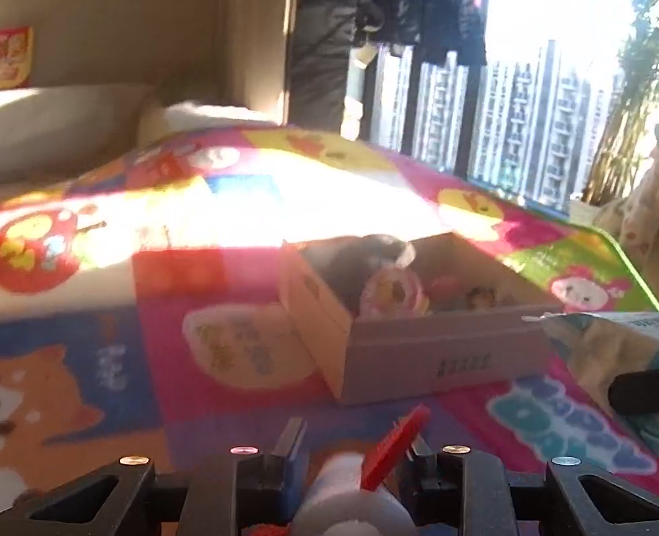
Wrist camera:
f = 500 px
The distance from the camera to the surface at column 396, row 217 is 64.5 centimetres.
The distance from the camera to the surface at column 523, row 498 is 8.7 centimetres.
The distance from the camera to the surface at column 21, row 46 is 127.8 centimetres.
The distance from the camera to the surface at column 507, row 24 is 260.1 centimetres.
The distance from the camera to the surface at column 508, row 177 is 291.2 centimetres.
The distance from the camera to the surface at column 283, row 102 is 126.4 centimetres.
